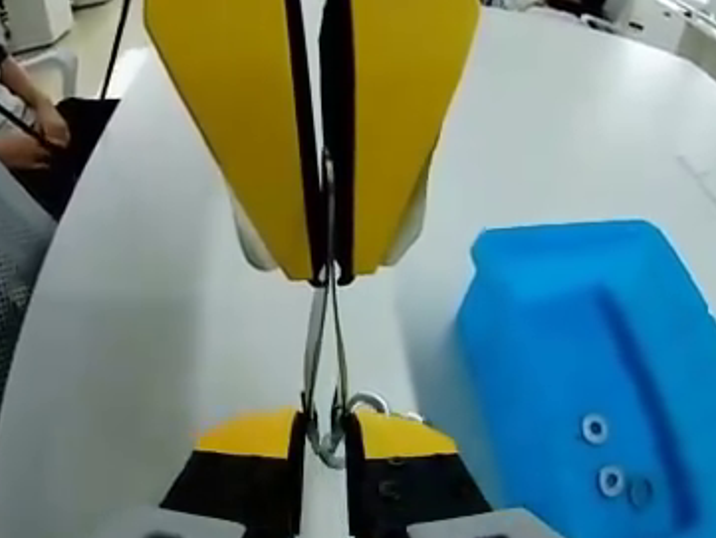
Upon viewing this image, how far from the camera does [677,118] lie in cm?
43.1

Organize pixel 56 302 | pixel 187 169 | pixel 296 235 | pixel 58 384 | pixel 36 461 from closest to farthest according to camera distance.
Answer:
1. pixel 296 235
2. pixel 36 461
3. pixel 58 384
4. pixel 56 302
5. pixel 187 169

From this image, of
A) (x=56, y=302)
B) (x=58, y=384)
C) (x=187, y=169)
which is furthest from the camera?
(x=187, y=169)

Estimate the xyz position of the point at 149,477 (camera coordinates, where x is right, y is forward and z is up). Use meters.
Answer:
(-0.081, 0.139, -0.086)

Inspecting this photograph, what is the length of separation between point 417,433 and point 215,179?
21.4 centimetres

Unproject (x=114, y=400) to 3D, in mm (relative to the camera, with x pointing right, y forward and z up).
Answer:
(-105, 156, -61)

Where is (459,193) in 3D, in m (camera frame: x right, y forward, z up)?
(0.067, 0.268, 0.049)

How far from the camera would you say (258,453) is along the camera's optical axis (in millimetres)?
83

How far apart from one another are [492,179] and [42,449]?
0.311 metres

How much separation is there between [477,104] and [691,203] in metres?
0.234

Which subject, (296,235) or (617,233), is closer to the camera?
(296,235)

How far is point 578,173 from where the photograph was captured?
302mm

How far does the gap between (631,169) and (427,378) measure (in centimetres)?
29.3

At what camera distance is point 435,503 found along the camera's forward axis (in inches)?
2.73

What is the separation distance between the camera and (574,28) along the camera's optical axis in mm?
628

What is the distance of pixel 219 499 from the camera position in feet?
0.221

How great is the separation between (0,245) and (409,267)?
0.788 ft

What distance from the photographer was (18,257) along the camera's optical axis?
0.193 m

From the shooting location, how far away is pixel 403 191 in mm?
61

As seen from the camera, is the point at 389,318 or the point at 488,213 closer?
the point at 389,318

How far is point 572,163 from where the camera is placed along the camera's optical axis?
310 mm

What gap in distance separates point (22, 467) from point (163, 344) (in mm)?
95

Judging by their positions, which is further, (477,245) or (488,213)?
(488,213)
